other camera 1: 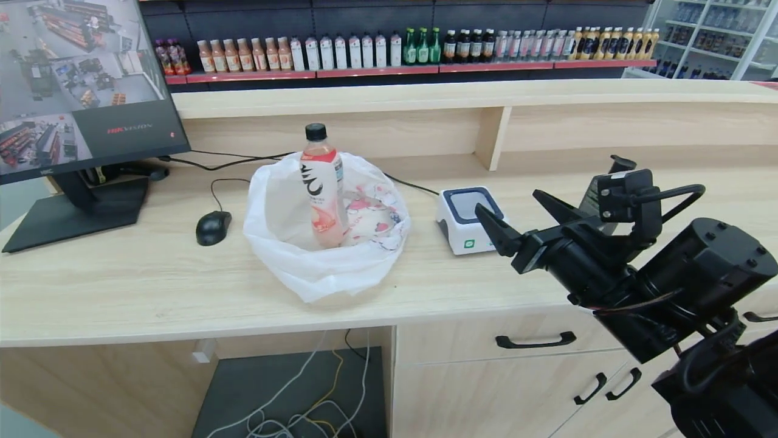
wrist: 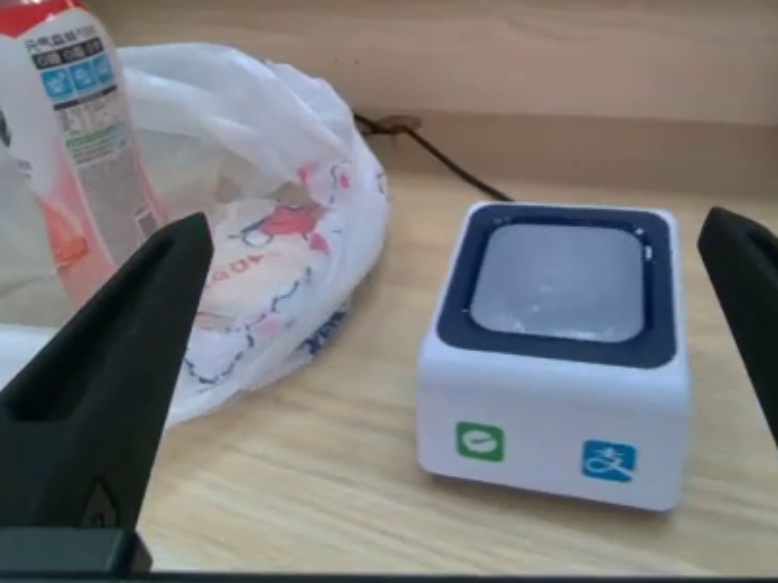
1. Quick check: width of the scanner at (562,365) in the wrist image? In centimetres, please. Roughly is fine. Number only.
9
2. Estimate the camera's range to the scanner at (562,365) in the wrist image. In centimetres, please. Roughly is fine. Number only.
21
